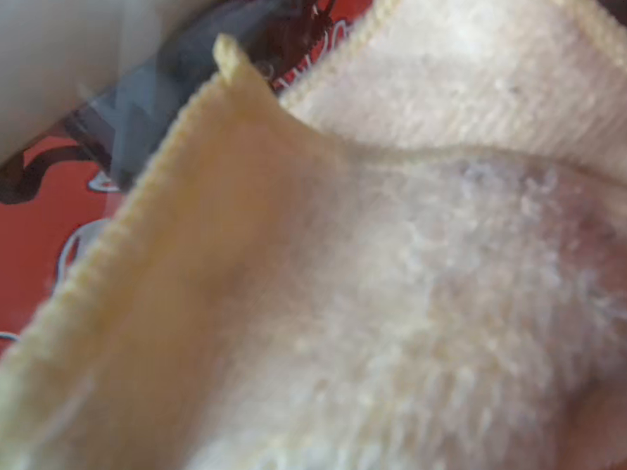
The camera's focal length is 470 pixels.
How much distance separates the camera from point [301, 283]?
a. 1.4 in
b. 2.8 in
b.
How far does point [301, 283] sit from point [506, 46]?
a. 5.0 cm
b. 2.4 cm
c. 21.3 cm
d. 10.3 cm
a.
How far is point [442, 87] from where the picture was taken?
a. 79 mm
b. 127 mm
a.
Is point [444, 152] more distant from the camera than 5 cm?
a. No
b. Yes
b.
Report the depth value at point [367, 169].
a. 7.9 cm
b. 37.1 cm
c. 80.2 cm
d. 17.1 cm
a.
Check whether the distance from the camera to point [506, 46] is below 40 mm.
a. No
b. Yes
a.
